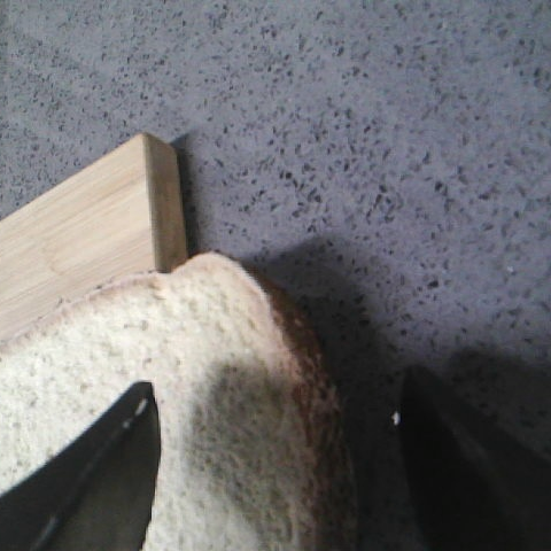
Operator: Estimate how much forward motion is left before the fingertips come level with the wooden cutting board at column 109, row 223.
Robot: 9.3 cm.
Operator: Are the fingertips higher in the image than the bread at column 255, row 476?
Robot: Yes.
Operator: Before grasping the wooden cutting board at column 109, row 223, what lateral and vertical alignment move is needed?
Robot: 6.1 cm to the left, 1.4 cm up.
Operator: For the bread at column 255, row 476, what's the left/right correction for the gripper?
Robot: 0.7 cm to the left.
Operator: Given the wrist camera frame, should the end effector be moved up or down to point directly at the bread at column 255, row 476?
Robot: Down.
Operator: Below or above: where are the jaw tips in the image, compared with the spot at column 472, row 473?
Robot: Above.
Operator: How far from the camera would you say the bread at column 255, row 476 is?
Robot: 12.2 cm.
